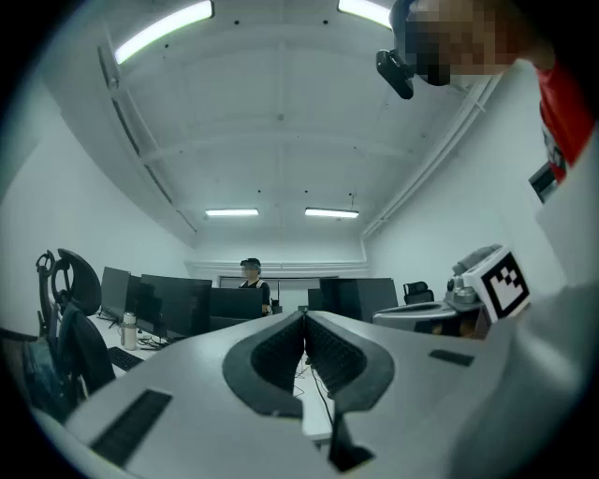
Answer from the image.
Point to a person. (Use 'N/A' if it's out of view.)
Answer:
[249, 281]
